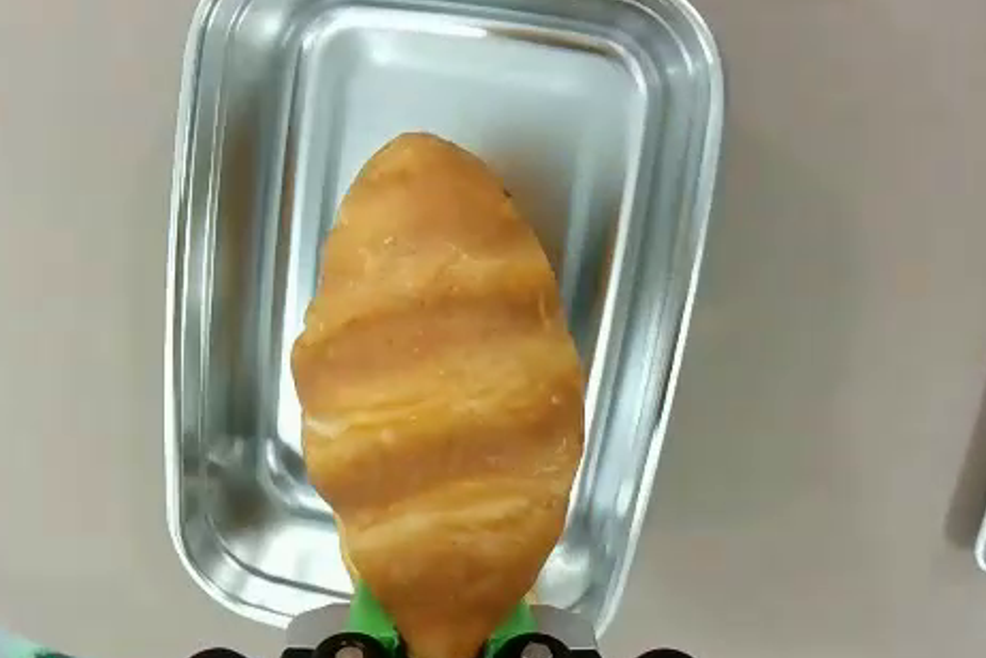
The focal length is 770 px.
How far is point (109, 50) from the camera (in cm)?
22.8
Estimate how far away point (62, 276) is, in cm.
25.3
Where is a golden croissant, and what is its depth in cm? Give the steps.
Pixel: (440, 404)
Edge pixels: (302, 421), (571, 491)
Apparent size = √((571 - 302)² + (491 - 421)²) = 278 px
Actual size ≈ 4.2 cm
Depth = focal length · actual size / apparent size = 770 · 4.2 / 278 = 11.6 cm
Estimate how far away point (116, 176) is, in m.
0.240
